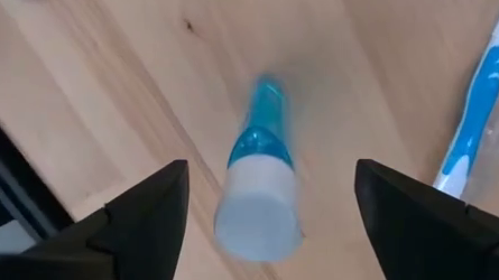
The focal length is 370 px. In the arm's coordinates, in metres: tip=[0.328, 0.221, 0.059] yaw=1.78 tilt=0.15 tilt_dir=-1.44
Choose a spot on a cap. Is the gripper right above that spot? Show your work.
Cap: pixel (259, 217)
Spot straight below the gripper: (278, 175)
Gap right in the image ≈ -0.003 m
Gap up in the image ≈ -0.001 m
Image right, in the arm's axes = (cos(yaw), sin(yaw)) = (cos(1.78), sin(1.78)) = (-0.208, 0.978)
Image up, in the arm's axes = (-sin(yaw), cos(yaw)) = (-0.978, -0.208)
Move = gap right · image right + gap up · image up = -0.003 · (-0.208, 0.978) + (-0.001) · (-0.978, -0.208) = (0.002, -0.003) m
Goal = tip + move = (0.328, 0.221) + (0.002, -0.003) = (0.330, 0.218) m
Distance to move = √(0.002² + (-0.003)²) = 0.004 m
Lined up (within 0.02 m)? 0.004 < 0.02, so yes
